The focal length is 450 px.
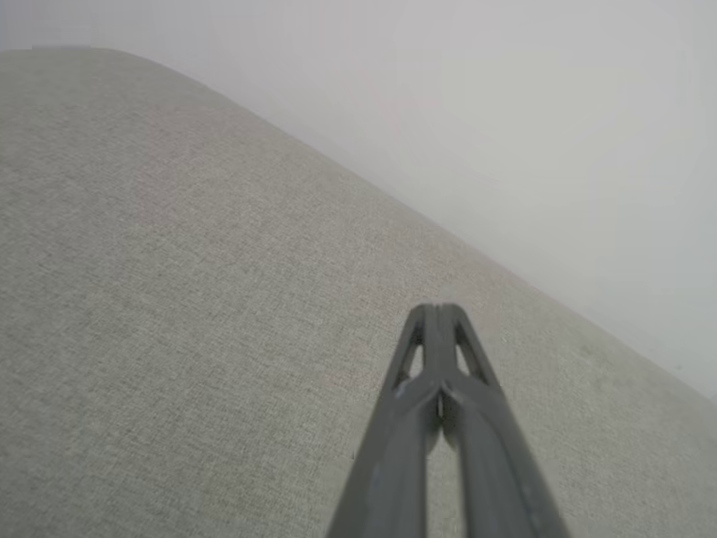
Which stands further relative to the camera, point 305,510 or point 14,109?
point 14,109

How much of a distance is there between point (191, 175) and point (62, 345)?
163 millimetres

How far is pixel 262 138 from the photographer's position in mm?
453

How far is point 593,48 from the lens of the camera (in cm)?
49.5

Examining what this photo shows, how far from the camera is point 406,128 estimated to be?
1.979ft

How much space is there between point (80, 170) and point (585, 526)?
36.8 cm

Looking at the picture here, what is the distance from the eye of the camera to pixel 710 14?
0.443 meters

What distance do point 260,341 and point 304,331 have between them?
0.088ft

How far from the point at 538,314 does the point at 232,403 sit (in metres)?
0.306

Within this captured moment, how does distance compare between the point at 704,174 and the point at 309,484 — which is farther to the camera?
the point at 704,174

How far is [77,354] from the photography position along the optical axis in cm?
21.2

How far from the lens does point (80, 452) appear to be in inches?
7.45

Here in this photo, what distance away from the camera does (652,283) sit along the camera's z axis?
647 mm

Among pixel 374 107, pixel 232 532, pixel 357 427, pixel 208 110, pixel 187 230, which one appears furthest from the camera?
pixel 374 107

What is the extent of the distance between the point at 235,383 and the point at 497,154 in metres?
0.488

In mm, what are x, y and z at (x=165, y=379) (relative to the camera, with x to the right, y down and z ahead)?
(-83, 48, 219)

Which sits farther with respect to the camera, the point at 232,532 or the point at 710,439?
the point at 710,439

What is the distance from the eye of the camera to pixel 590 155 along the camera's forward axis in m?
0.564

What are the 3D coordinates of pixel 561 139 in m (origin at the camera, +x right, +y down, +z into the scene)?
(0.270, -0.173, 0.563)

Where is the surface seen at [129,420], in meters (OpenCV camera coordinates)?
(-0.091, 0.061, 0.203)

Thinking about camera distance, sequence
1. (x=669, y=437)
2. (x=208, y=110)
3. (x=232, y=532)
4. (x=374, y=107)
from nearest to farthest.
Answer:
(x=232, y=532)
(x=669, y=437)
(x=208, y=110)
(x=374, y=107)

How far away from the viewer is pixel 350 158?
64.5 centimetres

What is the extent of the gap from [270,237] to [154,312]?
99mm
